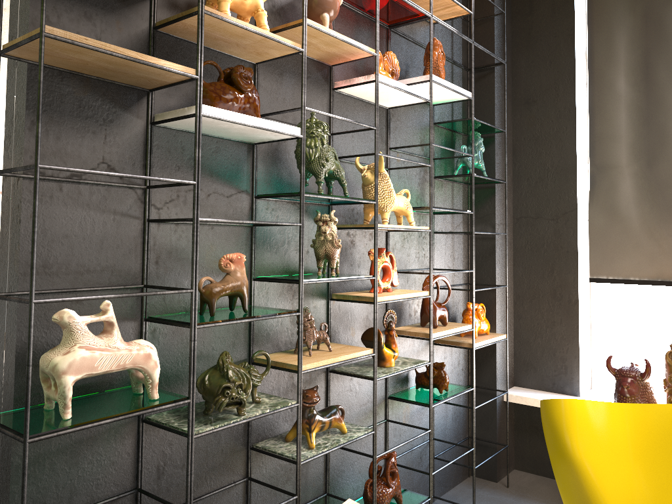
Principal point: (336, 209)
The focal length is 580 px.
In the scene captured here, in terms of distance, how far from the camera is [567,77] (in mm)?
3896

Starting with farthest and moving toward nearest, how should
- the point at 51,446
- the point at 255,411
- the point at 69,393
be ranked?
1. the point at 255,411
2. the point at 51,446
3. the point at 69,393

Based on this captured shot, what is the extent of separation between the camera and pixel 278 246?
98.1 inches

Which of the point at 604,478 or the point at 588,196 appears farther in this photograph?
the point at 588,196

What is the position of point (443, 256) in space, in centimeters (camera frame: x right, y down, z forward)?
(68, 30, 365)

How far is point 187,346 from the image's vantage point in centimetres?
211

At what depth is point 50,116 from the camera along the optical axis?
174 centimetres

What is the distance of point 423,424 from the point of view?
11.2 feet

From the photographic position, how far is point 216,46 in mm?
2208

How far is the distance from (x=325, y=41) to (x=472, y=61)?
4.25ft

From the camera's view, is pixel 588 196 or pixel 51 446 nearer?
pixel 51 446

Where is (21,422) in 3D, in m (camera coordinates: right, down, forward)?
(-0.82, 0.56, 1.52)

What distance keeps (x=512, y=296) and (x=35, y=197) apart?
332 cm

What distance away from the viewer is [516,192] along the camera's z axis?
4075 millimetres

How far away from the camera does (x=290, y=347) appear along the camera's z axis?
2.53 m

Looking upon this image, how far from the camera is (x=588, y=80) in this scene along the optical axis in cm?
383

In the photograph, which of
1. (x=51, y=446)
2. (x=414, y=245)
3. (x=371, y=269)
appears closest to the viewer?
(x=51, y=446)

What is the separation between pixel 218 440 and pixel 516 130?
9.62 feet

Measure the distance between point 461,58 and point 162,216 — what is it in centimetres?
260

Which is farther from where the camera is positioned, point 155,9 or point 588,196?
point 588,196

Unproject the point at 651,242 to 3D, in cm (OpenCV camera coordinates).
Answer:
(192, 20, 353)

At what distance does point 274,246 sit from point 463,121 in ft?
5.34

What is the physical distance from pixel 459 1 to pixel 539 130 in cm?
103
